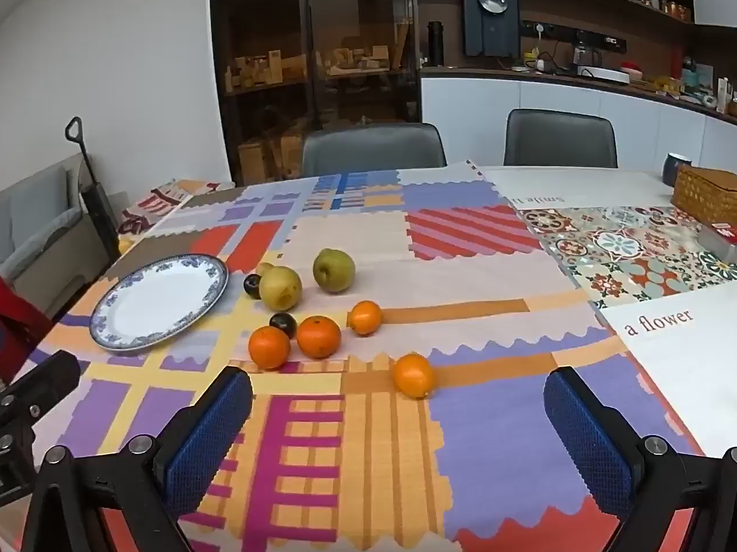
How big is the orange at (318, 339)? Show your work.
Physical size ≈ 3.9 cm
Endpoints: (318, 315), (318, 358)
Apparent size = 358 - 315 = 43 px
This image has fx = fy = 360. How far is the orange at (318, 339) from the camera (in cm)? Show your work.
Distance from the camera = focal length · physical size / apparent size = 360 · 3.9 / 43 = 32.7 cm
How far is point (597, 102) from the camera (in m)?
1.224
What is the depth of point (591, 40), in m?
1.403
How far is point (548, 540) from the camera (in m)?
0.158
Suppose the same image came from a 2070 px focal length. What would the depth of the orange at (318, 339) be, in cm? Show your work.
Distance from the camera = focal length · physical size / apparent size = 2070 · 3.9 / 43 = 187.7 cm
